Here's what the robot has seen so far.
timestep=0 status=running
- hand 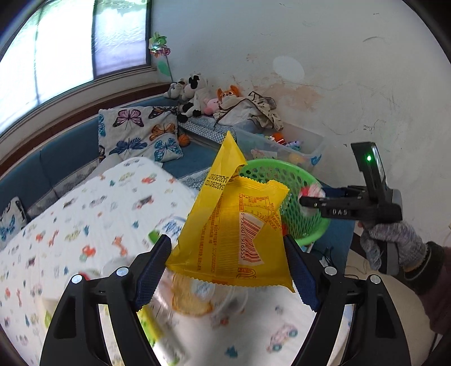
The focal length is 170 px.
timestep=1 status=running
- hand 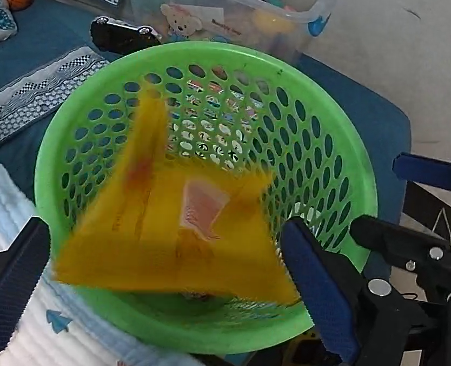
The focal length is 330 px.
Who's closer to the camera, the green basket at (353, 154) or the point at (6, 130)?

the green basket at (353, 154)

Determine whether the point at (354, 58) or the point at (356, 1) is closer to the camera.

the point at (356, 1)

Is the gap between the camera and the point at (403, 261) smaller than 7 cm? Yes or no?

no

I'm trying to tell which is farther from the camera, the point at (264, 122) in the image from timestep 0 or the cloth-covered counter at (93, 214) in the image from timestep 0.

the point at (264, 122) in the image from timestep 0

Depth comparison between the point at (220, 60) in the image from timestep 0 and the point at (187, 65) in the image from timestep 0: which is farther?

the point at (187, 65) in the image from timestep 0

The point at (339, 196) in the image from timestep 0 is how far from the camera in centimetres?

about 27.6 cm

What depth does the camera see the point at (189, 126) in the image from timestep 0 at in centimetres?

about 120.3 cm

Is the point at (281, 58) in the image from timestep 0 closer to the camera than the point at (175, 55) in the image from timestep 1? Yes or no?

no

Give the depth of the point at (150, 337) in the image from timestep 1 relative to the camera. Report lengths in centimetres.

about 18.1 cm

